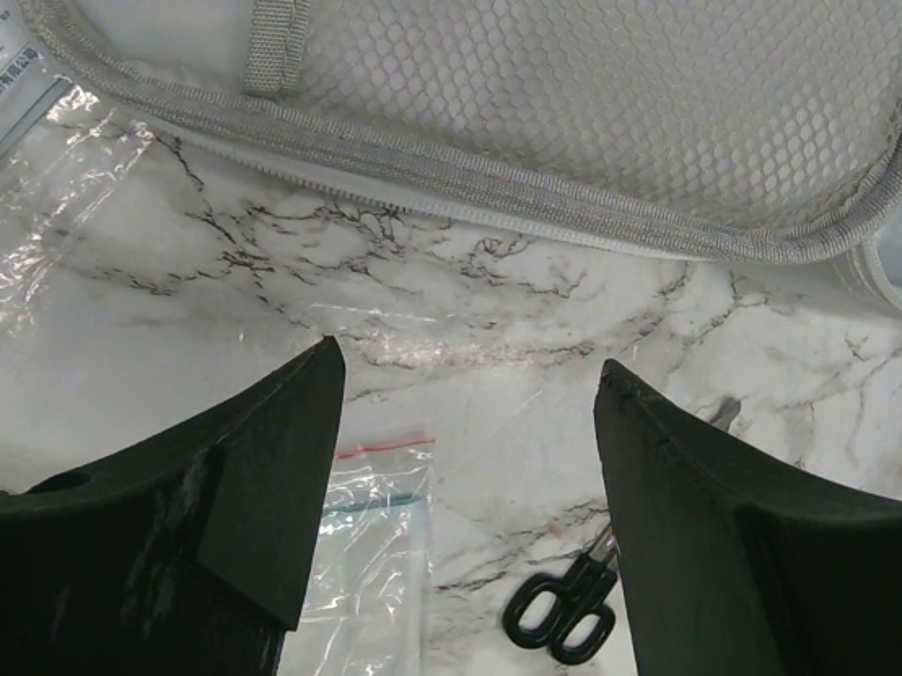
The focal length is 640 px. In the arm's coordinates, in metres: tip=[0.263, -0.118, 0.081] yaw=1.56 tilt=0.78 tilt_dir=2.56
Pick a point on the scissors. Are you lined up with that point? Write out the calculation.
Scissors: pixel (578, 593)
Going straight down, the gripper lands at: (370, 306)
Error right in the picture ≈ 0.088 m
Error up in the picture ≈ -0.144 m
Picture right, in the arm's axes = (cos(yaw), sin(yaw)) = (cos(1.56), sin(1.56)) = (0.011, 1.000)
Picture up, in the arm's axes = (-sin(yaw), cos(yaw)) = (-1.000, 0.011)
Move = error right × picture right + error up × picture up = 0.088 × (0.011, 1.000) + (-0.144) × (-1.000, 0.011) = (0.145, 0.086) m
Target = tip + move = (0.263, -0.118) + (0.145, 0.086) = (0.408, -0.032) m
Length of the move = √(0.145² + 0.086²) = 0.169 m
Lined up (within 0.02 m)? 0.169 ≥ 0.02, so no
